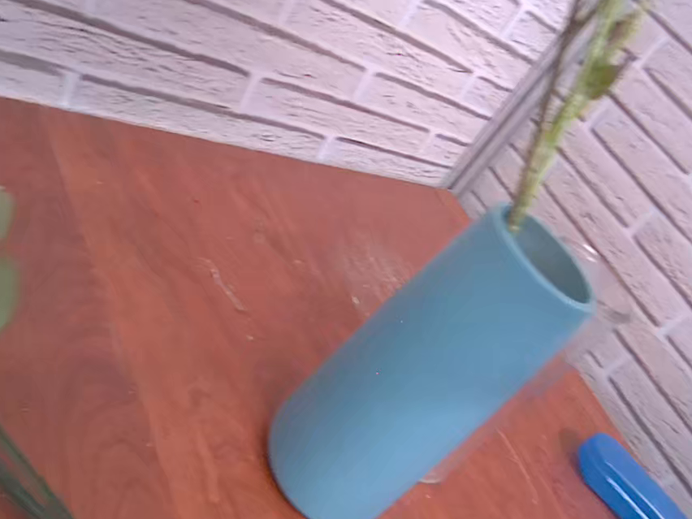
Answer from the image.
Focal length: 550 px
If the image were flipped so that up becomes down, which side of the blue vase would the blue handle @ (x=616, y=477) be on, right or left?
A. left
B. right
B. right
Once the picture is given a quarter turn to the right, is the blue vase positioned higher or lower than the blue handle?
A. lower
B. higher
B. higher
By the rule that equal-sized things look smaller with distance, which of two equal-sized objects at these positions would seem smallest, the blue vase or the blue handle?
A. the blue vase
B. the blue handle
B. the blue handle
